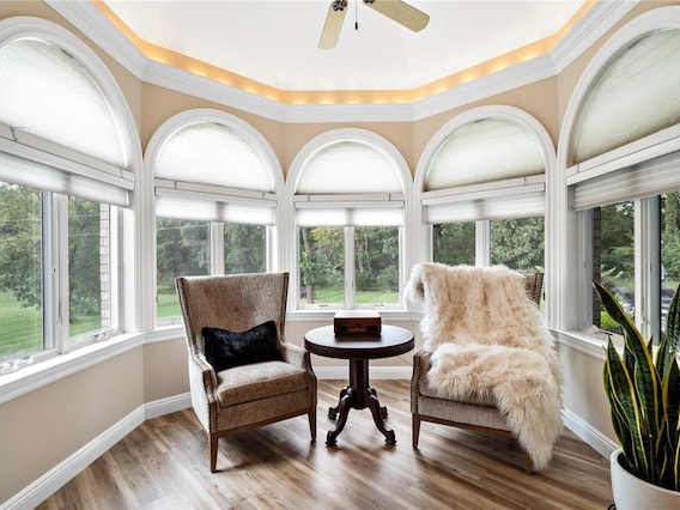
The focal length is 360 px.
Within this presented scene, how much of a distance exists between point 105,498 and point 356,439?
1.43 m

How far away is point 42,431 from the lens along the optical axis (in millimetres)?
1949

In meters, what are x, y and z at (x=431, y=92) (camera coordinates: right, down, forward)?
(0.89, -1.57, 3.42)

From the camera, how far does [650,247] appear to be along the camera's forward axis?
2.03 meters

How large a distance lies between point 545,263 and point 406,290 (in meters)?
1.12

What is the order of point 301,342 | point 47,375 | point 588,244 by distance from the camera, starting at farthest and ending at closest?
point 301,342
point 588,244
point 47,375

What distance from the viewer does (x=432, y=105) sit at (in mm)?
3358

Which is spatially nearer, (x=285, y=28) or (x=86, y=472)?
(x=86, y=472)

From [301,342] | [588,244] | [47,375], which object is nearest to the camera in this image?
[47,375]

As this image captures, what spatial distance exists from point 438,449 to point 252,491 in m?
1.16

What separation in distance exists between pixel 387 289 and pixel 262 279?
1.39 metres

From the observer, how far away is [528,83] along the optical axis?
283cm

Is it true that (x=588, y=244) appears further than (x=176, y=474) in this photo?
Yes

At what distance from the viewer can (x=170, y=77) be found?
290 cm

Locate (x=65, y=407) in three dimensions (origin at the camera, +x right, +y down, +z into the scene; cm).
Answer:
(-156, 87, 210)

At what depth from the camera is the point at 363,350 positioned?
2.22 metres

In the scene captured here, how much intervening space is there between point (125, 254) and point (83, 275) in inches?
14.3

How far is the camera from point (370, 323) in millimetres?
2548

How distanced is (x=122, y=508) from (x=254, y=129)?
9.50 ft

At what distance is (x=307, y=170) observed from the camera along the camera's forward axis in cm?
364

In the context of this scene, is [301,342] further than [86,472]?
Yes

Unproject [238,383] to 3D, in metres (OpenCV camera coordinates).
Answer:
(-0.61, 0.78, 2.20)

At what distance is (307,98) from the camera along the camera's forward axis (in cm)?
358
